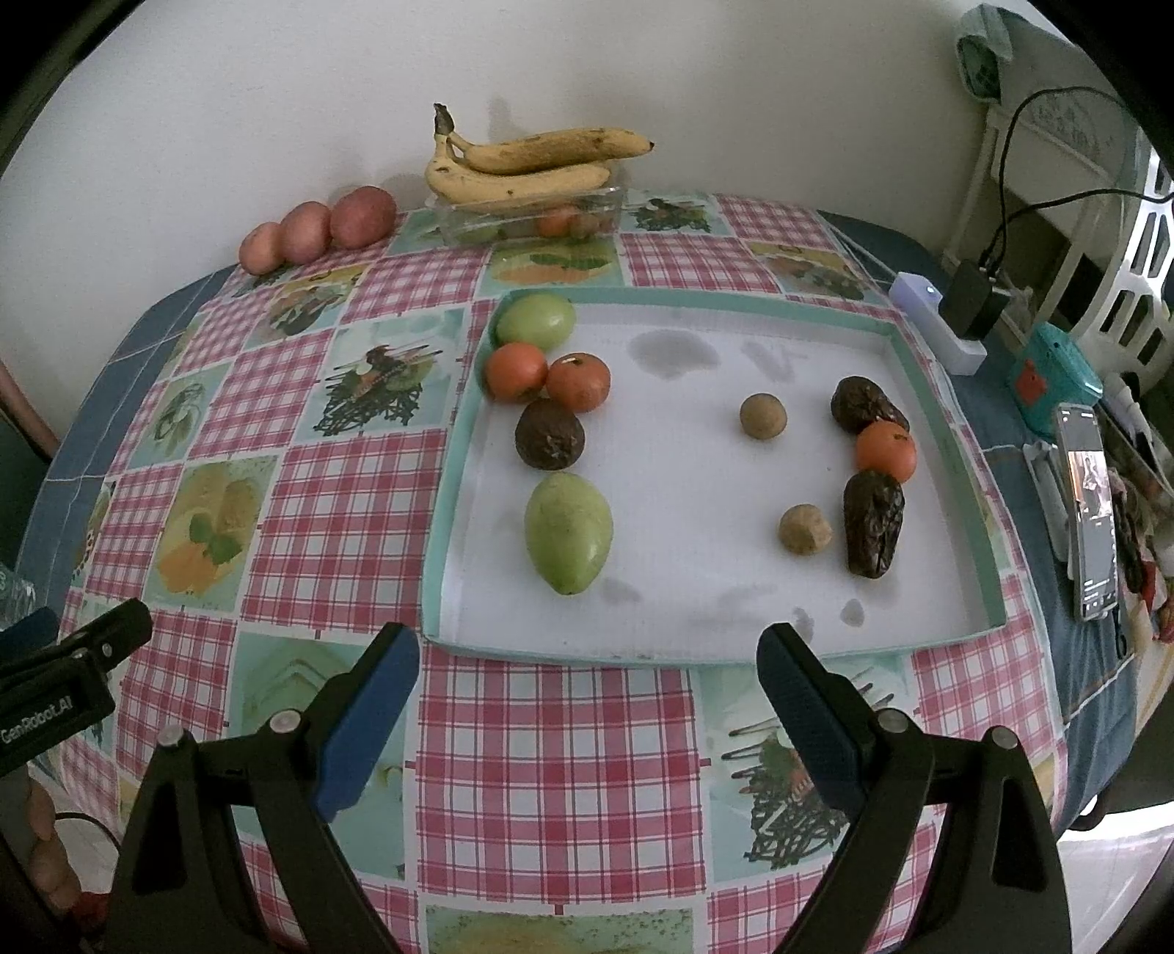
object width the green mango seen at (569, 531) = 3.7 centimeters
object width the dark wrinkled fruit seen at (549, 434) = 3.7 centimeters
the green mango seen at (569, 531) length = 5.3 centimeters
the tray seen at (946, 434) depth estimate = 21.9 centimeters
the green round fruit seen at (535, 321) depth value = 25.8 centimeters
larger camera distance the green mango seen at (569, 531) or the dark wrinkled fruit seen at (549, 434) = the dark wrinkled fruit
